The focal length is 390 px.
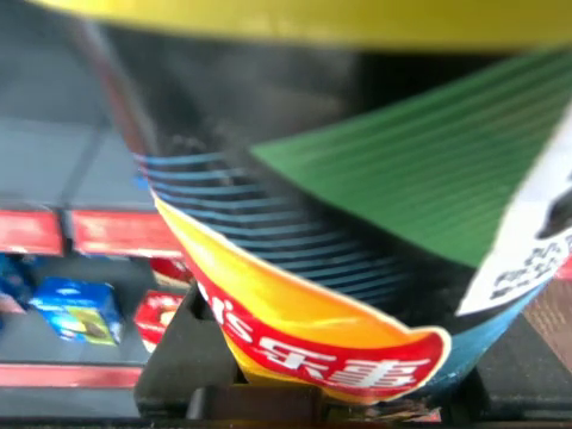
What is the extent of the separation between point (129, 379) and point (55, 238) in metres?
0.389

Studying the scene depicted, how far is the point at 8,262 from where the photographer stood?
63.5 centimetres

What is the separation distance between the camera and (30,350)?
65.5 centimetres

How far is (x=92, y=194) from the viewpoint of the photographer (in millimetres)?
355

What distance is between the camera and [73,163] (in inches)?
14.99

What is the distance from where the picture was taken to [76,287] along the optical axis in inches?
23.60

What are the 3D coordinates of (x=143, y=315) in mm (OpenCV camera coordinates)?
(-208, 148, 588)

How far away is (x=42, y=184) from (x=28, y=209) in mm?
29

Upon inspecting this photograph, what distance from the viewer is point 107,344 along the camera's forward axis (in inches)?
26.08

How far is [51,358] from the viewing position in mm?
648

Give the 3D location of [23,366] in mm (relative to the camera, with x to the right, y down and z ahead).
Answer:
(-413, 240, 640)

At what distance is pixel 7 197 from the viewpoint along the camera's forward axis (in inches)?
13.88

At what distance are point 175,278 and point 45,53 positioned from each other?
0.368m

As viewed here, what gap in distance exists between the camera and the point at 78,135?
40.7 cm

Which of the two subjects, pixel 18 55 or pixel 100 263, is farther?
pixel 100 263

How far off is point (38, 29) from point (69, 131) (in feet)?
0.594

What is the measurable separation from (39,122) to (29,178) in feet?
0.268

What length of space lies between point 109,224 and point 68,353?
16.80 inches

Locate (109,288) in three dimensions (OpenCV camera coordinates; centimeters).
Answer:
(-26.3, 11.2, 60.1)
